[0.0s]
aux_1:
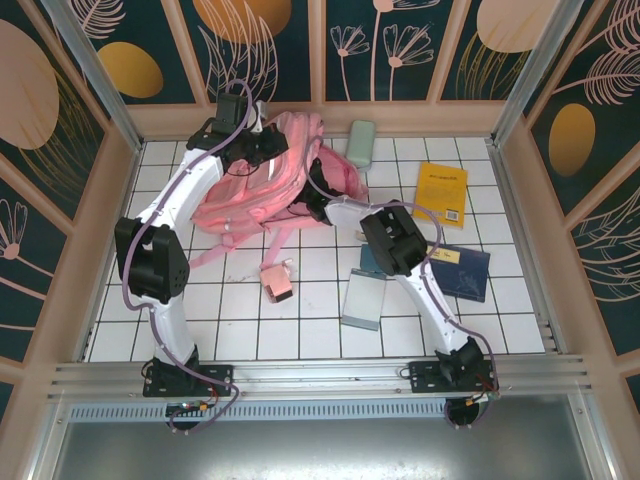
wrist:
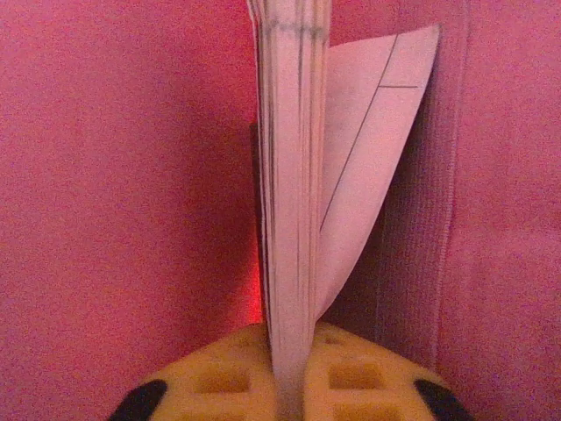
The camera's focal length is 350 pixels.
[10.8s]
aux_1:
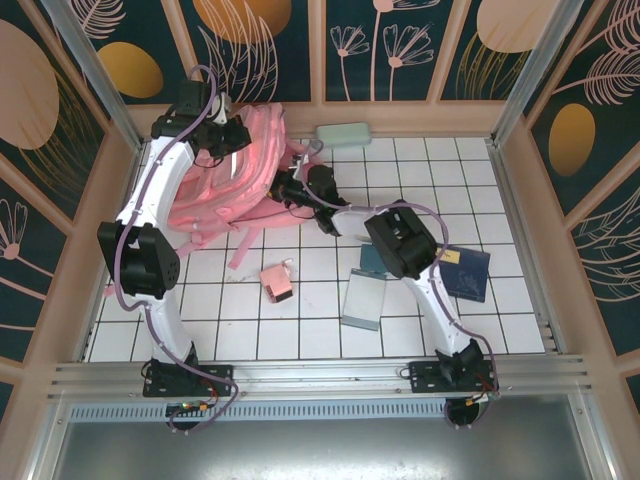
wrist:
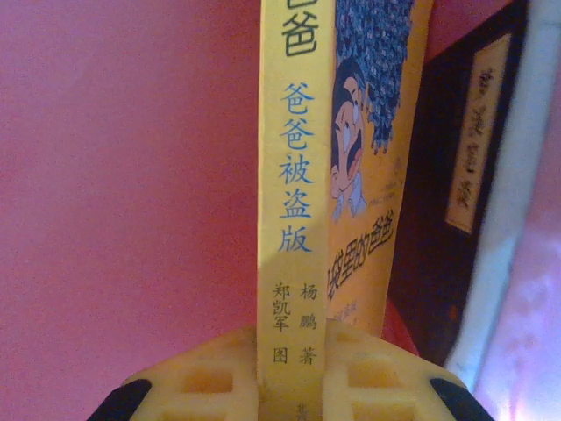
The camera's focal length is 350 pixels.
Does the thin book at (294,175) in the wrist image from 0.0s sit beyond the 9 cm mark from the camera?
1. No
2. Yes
1
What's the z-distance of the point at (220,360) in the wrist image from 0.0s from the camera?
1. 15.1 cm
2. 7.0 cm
2
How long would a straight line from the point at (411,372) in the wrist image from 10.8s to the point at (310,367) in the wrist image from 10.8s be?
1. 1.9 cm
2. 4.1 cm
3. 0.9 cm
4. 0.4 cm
1
